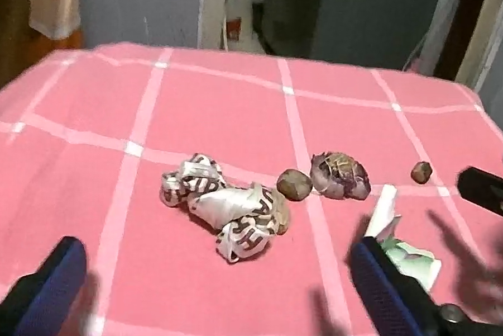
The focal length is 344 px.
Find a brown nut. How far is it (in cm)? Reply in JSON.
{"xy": [293, 184], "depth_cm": 19.0}
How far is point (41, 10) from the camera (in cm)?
33.2
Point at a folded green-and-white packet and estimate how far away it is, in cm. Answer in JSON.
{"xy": [403, 251], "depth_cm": 16.1}
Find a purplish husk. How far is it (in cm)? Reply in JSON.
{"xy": [341, 174], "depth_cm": 19.3}
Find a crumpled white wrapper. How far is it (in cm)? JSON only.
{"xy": [230, 205], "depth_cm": 15.3}
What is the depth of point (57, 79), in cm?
22.6
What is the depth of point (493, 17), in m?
0.62
